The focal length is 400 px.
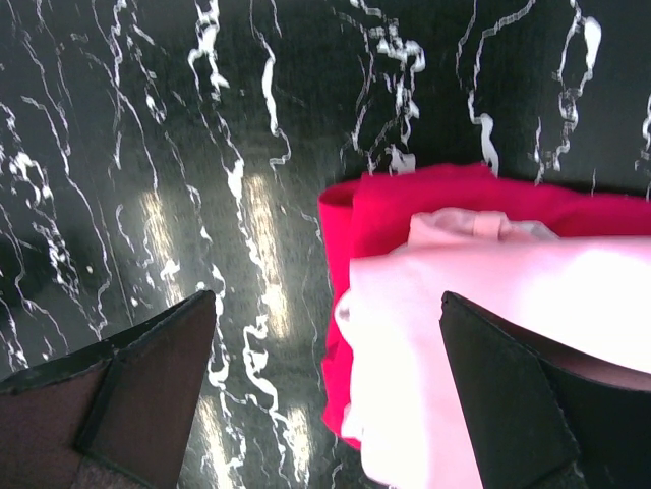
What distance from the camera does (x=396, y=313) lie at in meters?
0.231

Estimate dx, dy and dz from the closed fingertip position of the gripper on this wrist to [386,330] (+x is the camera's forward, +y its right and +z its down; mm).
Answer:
(88, 35, 29)

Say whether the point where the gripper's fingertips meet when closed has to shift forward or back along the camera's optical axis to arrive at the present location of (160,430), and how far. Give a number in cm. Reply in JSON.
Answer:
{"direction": "back", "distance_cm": 4.7}

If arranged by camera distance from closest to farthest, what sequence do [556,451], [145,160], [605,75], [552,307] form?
[556,451]
[552,307]
[605,75]
[145,160]

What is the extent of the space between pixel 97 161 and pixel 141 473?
29.3 cm

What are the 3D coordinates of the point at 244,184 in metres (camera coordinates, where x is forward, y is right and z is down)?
(0.299, -0.064, -0.048)

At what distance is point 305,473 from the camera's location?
0.382m

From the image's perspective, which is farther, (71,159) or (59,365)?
(71,159)

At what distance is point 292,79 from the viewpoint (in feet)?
0.880

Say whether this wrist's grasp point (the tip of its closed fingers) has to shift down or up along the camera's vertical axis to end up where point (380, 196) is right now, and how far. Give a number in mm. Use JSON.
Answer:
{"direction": "up", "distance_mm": 50}

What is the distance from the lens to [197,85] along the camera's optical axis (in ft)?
0.925

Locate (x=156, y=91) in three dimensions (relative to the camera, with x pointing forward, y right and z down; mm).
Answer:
(289, -127, -115)

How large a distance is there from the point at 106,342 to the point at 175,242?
0.244 m

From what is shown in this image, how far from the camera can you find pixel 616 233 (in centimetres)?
21.8

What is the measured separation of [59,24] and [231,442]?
1.249 feet

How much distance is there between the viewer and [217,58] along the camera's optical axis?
27.4cm

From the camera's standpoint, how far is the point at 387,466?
0.941 ft

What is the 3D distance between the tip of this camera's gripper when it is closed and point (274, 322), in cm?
19.4

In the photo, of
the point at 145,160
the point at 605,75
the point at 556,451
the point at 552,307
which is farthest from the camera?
the point at 145,160

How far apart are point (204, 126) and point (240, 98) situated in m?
0.035

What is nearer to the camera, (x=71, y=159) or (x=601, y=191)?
(x=601, y=191)

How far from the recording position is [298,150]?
28.3 centimetres

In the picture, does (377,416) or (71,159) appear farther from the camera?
(71,159)

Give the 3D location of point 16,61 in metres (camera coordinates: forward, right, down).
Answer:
(0.303, -0.241, -0.144)

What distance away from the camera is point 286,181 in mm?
292

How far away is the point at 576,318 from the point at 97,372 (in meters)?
0.221

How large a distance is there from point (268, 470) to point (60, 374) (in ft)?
1.220
